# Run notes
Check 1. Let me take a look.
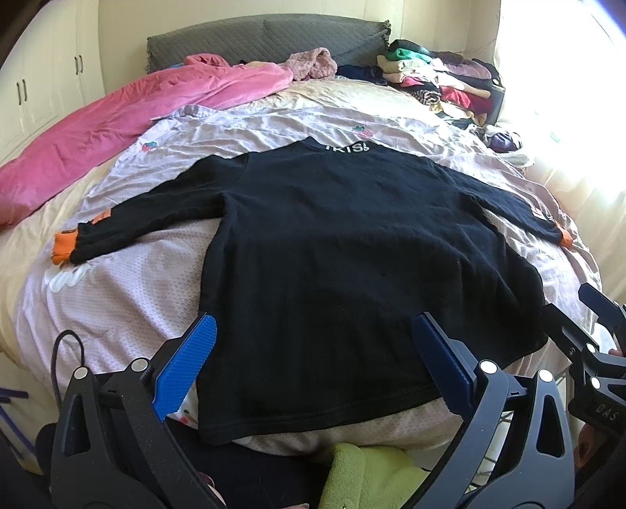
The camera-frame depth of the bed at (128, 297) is 19.4 centimeters.
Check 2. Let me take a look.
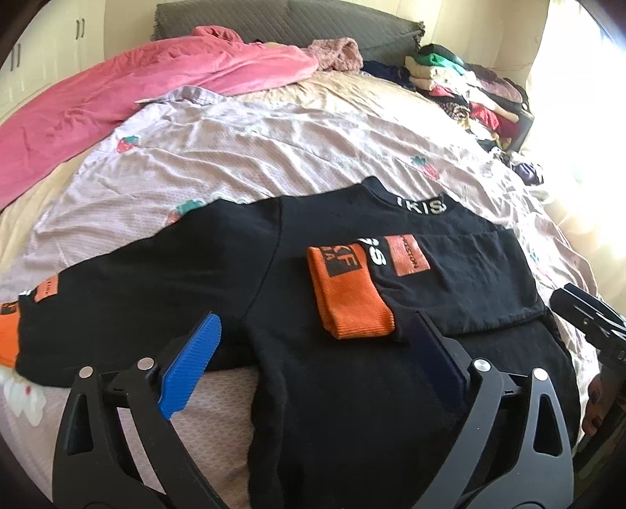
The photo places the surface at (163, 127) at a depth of 38.5 centimeters.
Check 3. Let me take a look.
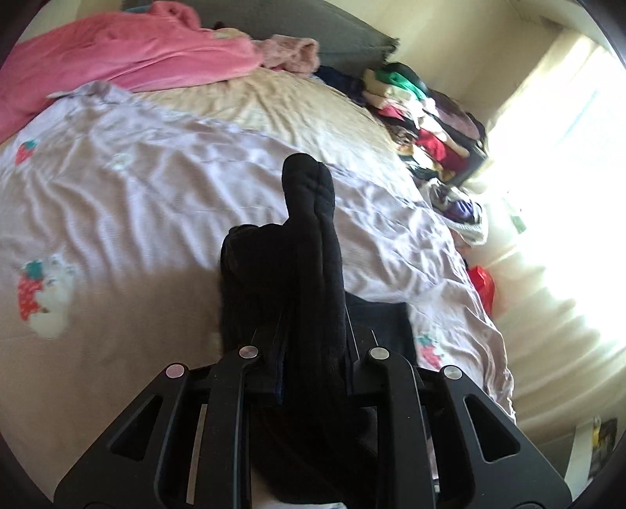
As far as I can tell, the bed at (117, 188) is 22.7 centimeters from the camera.
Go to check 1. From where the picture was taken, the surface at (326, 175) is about 37.5 centimeters away.
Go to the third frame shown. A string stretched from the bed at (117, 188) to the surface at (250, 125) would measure 38.5 centimeters.
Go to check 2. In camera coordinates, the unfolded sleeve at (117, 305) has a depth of 14.9 centimeters.
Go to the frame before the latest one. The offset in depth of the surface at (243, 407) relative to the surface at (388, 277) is -8.7 centimeters.
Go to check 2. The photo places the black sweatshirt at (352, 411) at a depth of 13.3 centimeters.
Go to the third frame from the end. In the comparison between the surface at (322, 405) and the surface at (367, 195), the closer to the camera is the surface at (322, 405).
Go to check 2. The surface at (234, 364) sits 14.4 centimeters from the camera.
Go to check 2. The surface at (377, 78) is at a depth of 127.4 centimeters.
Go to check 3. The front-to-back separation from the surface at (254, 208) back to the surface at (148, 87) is 8.7 centimeters.
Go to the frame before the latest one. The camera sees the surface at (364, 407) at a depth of 13.6 centimeters.
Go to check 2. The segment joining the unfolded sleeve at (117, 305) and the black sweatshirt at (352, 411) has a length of 19.9 centimeters.
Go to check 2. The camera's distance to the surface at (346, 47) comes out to 115.0 centimeters.
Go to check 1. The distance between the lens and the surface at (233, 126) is 51.4 centimeters.
